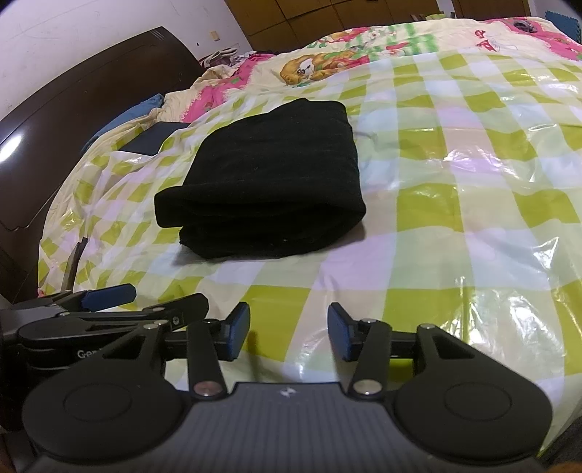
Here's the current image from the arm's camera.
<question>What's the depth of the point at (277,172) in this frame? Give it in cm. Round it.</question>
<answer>Roughly 24 centimeters.</answer>
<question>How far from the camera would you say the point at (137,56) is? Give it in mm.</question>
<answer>Its depth is about 978 millimeters.</answer>
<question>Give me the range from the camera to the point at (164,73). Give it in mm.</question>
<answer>Roughly 1105 millimeters from the viewpoint.</answer>
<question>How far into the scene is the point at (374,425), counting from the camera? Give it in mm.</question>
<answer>Close to 43 millimeters.</answer>
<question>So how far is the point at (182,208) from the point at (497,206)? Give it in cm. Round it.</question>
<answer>My estimate is 28 centimeters.</answer>
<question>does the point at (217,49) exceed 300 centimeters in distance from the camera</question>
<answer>No</answer>
